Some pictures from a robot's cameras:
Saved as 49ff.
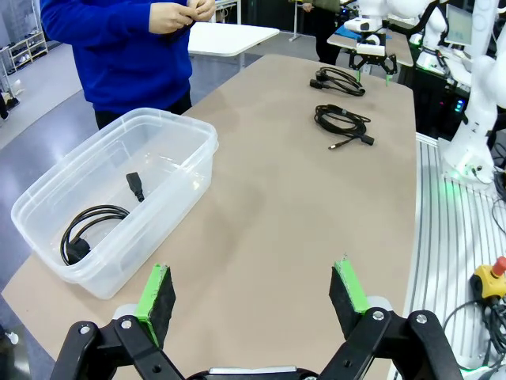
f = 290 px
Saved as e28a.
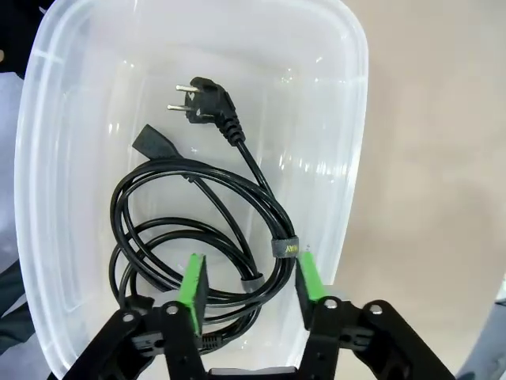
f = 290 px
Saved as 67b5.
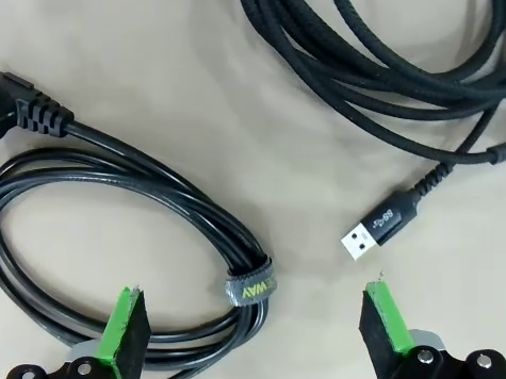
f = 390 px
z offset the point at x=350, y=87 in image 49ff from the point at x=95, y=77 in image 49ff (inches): 9
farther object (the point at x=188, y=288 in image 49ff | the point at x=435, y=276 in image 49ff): point at x=435, y=276 in image 49ff
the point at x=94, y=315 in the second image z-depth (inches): 10
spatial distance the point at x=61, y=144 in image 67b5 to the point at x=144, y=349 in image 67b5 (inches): 4
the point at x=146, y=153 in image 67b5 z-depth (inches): 6
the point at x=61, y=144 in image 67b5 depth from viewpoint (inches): 6
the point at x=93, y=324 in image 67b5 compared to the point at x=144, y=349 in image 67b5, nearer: point at x=144, y=349 in image 67b5
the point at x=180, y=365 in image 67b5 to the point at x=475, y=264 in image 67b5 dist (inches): 6
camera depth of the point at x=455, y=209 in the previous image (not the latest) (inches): 11
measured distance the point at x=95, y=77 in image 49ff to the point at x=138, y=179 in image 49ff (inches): 15
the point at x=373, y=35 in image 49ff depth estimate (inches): 26
